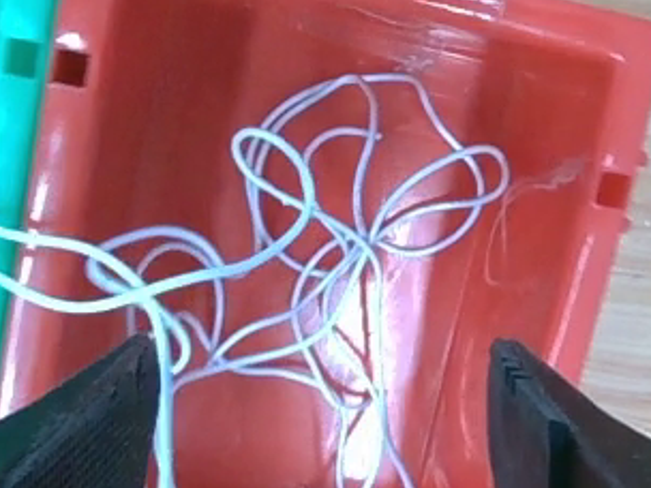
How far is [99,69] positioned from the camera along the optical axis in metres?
0.179

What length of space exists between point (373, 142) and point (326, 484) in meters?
0.102

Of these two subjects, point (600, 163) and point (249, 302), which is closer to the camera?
point (600, 163)

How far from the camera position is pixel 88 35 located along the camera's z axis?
0.177 metres

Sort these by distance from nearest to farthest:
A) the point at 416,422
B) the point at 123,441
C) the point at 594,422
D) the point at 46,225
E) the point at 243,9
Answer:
the point at 594,422 < the point at 123,441 < the point at 46,225 < the point at 243,9 < the point at 416,422

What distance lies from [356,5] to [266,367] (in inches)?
4.70

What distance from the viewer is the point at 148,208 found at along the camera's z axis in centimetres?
25.9

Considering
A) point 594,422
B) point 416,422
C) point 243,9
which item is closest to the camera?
point 594,422

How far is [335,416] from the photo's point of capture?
0.270 m

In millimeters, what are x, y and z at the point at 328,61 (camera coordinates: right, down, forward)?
(1, -50, 254)

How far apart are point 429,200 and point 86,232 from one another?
4.19 inches

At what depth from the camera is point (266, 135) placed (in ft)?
0.832

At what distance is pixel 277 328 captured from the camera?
0.264 m

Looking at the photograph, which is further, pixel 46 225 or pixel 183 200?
pixel 183 200

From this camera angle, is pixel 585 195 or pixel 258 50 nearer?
pixel 585 195

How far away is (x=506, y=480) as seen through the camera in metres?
0.129

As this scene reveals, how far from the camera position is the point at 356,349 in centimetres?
26.7

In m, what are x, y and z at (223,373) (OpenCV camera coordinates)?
(-0.029, 0.037, 0.266)

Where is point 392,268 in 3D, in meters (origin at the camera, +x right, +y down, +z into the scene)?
(0.019, 0.007, 0.263)

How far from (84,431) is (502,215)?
16.0cm

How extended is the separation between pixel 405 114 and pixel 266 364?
0.267 ft

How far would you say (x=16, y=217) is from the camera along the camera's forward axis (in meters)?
0.183
